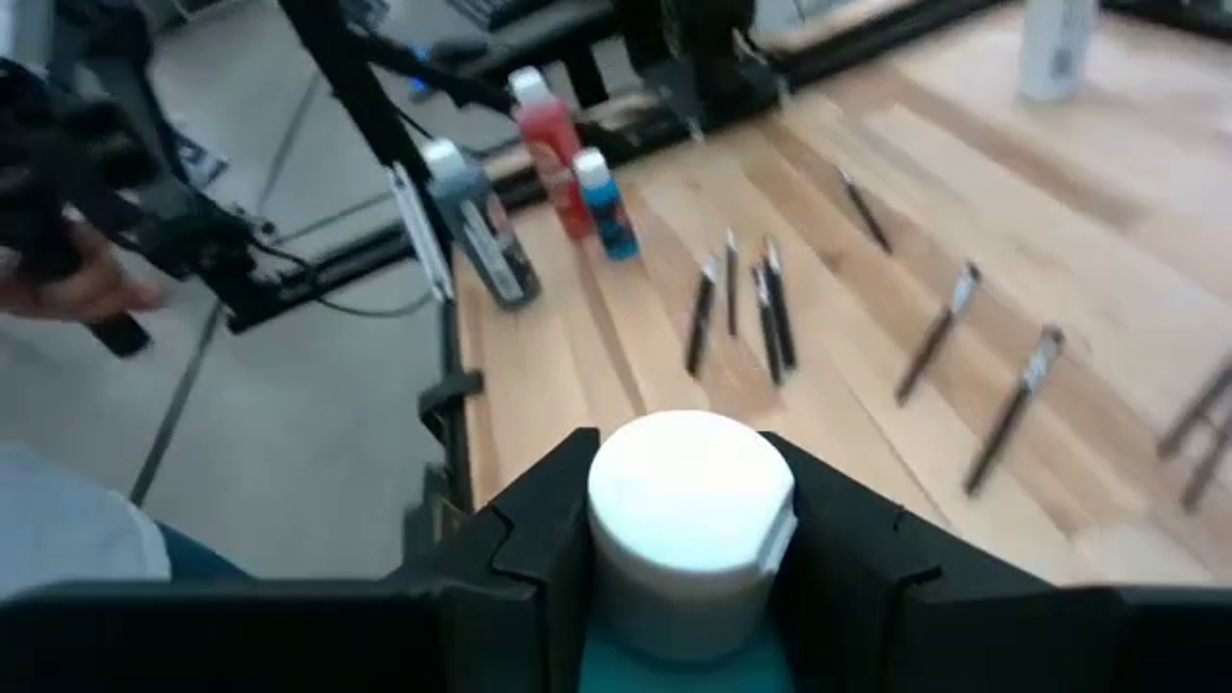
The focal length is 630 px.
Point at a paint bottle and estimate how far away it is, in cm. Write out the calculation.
Location: (459, 189)
Edges: (435, 141), (523, 304)
Size in pixels = √((523 − 435)² + (304 − 141)²) = 185 px
Physical size ≈ 16.2 cm
Depth = focal length × physical size / size in pixels = 630 × 16.2 / 185 = 55.2 cm
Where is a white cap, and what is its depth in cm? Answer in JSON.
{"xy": [591, 172], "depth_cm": 54.5}
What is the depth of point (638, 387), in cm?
48.2
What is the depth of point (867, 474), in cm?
37.4
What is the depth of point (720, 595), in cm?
7.4
